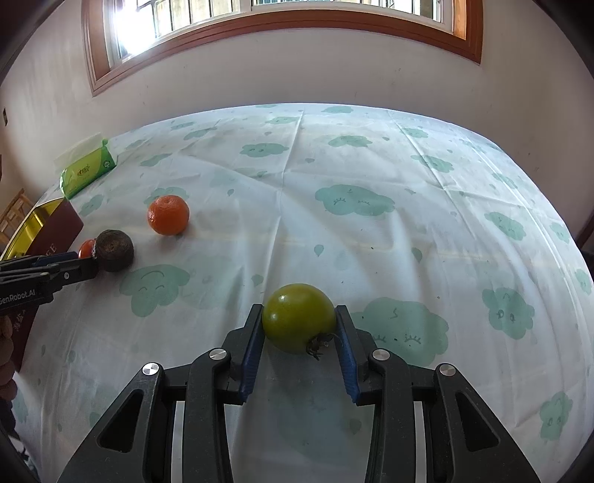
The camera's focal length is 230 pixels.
Query: Swiping on a touchscreen showing this image from the orange at pixel (167, 215) straight over to the green tomato at pixel (297, 314), would the swipe go right or left?
Result: right
Query: Turning the picture 90 degrees clockwise into portrait, which half would hold the orange at pixel (167, 215), the bottom or top?
Result: top
Query: For which would a laser rangefinder at the camera measure a longer light flight time: the orange at pixel (167, 215) or the green tomato at pixel (297, 314)?
Result: the orange
